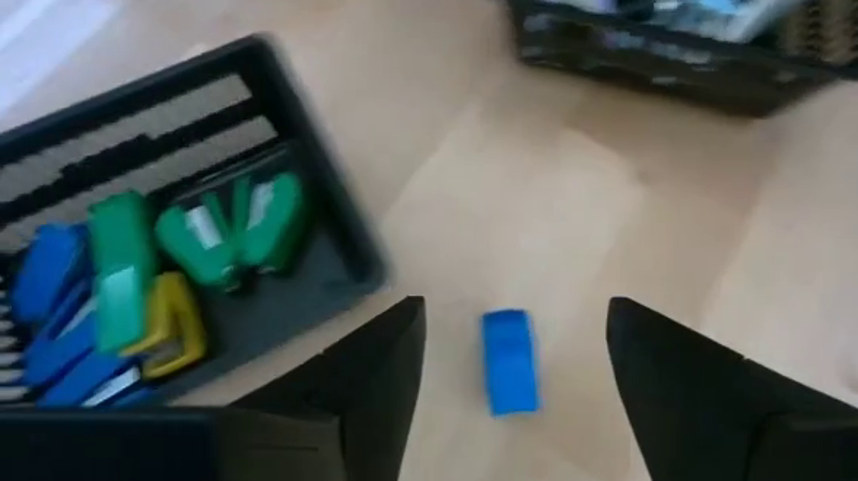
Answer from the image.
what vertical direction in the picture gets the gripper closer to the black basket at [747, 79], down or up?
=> up
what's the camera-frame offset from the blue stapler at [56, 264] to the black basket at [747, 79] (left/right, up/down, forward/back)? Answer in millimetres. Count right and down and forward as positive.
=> [+280, -79, +23]
